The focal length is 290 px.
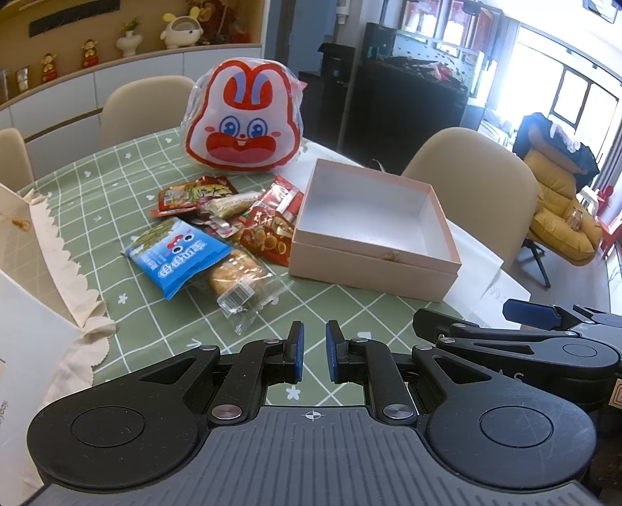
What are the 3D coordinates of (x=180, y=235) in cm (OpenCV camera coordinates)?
(-16.1, -2.7, 33.1)

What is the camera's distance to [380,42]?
1.795 metres

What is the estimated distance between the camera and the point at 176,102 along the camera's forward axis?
32.53 inches

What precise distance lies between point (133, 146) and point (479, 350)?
0.682 metres

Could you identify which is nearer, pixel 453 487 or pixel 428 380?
pixel 453 487

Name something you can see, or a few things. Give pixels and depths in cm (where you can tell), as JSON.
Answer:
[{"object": "white paper bag", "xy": [23, 311]}, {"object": "blue packet", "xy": [179, 253], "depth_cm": 30.6}, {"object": "cream scalloped cloth", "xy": [54, 254]}, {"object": "clear-wrapped cake", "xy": [237, 276]}, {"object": "red-and-white rabbit bag", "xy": [243, 117], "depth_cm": 43.9}, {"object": "open pink box", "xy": [373, 269], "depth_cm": 33.3}]

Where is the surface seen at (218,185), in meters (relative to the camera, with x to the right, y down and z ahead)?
(-0.152, -0.118, 0.446)

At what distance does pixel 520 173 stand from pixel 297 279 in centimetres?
66.4

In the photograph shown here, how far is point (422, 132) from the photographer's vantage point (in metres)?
1.892

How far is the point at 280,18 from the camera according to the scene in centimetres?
233.0

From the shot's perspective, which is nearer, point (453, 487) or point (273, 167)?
point (453, 487)

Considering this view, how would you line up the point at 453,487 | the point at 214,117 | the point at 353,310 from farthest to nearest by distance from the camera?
the point at 214,117 → the point at 353,310 → the point at 453,487

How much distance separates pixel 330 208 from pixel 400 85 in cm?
193.1

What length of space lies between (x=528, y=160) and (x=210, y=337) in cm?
228.8

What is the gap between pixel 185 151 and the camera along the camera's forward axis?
1.499 ft

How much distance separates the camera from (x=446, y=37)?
239.9 centimetres

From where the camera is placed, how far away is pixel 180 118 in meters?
0.866

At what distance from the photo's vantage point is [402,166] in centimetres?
216.7
